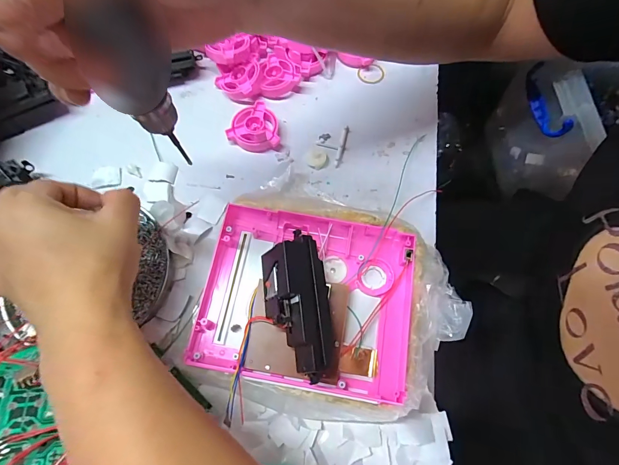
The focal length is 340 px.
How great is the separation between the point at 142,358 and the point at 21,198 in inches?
4.93

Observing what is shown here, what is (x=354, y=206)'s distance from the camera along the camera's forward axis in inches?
13.63

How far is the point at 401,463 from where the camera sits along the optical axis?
0.267 meters

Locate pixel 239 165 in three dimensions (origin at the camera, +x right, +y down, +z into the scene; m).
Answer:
(-0.074, -0.070, 0.360)

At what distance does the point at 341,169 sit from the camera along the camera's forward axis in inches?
14.11

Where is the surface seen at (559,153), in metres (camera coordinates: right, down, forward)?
(0.474, -0.150, 0.651)

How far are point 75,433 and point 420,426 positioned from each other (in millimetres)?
235

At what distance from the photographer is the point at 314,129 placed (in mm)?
378

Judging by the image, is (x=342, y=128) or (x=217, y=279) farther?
(x=342, y=128)

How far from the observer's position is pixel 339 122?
379mm

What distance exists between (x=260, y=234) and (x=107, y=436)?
0.588ft

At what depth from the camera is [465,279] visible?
370mm

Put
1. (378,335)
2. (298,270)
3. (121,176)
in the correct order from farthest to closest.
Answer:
(121,176), (378,335), (298,270)

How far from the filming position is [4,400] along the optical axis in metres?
0.227

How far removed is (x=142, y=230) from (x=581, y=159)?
0.730 metres

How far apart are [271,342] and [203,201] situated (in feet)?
0.523

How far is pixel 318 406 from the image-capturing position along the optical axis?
0.820 ft

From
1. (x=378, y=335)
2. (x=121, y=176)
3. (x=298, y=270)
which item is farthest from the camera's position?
(x=121, y=176)

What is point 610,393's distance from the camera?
189 mm

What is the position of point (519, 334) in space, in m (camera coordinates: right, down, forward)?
(0.197, 0.096, 0.323)

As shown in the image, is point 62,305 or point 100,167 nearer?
point 62,305

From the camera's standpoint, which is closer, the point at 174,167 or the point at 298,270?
the point at 298,270

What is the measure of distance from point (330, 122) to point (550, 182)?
51.5cm
